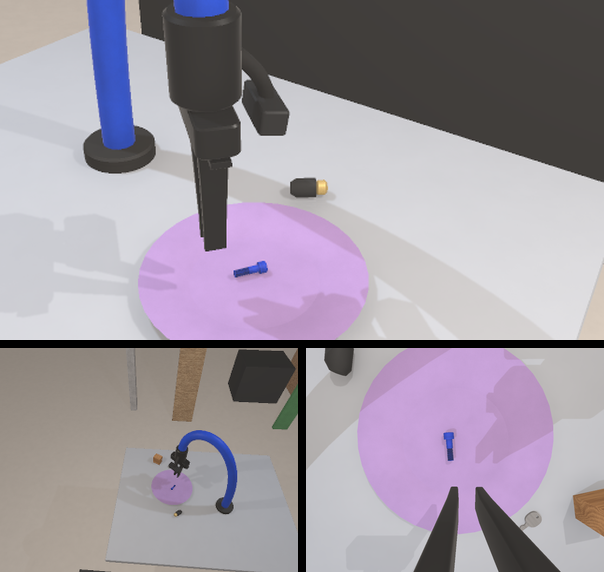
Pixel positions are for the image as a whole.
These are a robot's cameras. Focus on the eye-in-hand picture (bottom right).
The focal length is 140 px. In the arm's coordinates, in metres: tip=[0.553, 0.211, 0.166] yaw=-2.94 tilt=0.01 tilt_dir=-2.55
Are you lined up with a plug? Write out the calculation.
Plug: at (339, 360)
Spot straight below the gripper: (461, 477)
Error right in the picture ≈ -0.131 m
Error up in the picture ≈ 0.129 m
Picture right, in the arm's axes = (cos(yaw), sin(yaw)) = (cos(-2.94), sin(-2.94)) = (-0.980, -0.200)
Picture up, in the arm's axes = (-sin(yaw), cos(yaw)) = (0.200, -0.980)
Move = error right × picture right + error up × picture up = -0.131 × (-0.980, -0.200) + 0.129 × (0.200, -0.980) = (0.154, -0.100) m
New position = tip + move = (0.553, 0.211) + (0.154, -0.100) = (0.707, 0.111) m
Length of the move = √(0.154² + (-0.100)²) = 0.184 m
Lined up (within 0.02 m)? 0.184 ≥ 0.02, so no
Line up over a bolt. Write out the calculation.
Bolt: at (449, 444)
Spot straight below the gripper: (461, 477)
Error right in the picture ≈ -0.016 m
Error up in the picture ≈ 0.042 m
Picture right, in the arm's axes = (cos(yaw), sin(yaw)) = (cos(-2.94), sin(-2.94)) = (-0.980, -0.200)
Picture up, in the arm's axes = (-sin(yaw), cos(yaw)) = (0.200, -0.980)
Move = error right × picture right + error up × picture up = -0.016 × (-0.980, -0.200) + 0.042 × (0.200, -0.980) = (0.024, -0.038) m
New position = tip + move = (0.553, 0.211) + (0.024, -0.038) = (0.577, 0.173) m
Length of the move = √(0.024² + (-0.038)²) = 0.045 m
Lined up before moving (within 0.02 m)? 0.045 ≥ 0.02, so no
